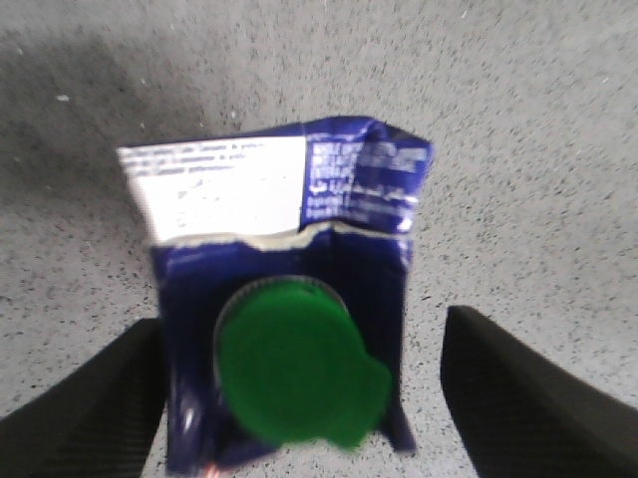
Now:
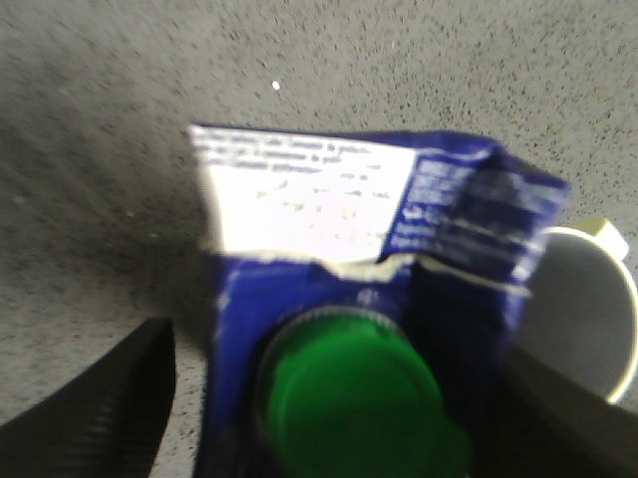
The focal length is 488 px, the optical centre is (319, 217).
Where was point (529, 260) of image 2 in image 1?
moved
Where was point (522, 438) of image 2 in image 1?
on the gripper
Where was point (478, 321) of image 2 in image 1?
on the gripper
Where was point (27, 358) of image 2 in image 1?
[471, 231]
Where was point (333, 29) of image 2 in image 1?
out of view
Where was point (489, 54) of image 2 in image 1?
out of view
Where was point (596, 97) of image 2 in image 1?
out of view
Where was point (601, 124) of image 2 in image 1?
out of view
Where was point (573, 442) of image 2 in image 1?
on the gripper
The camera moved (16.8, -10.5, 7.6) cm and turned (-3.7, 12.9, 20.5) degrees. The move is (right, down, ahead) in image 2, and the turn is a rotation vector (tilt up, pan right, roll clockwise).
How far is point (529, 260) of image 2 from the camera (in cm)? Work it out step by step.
Match in image 1: it moved, so can't triangulate
Depth ≈ 8.9 cm
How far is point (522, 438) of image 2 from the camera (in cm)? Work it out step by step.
Match in image 1: it moves with the camera, so can't triangulate
Depth ≈ 7.7 cm
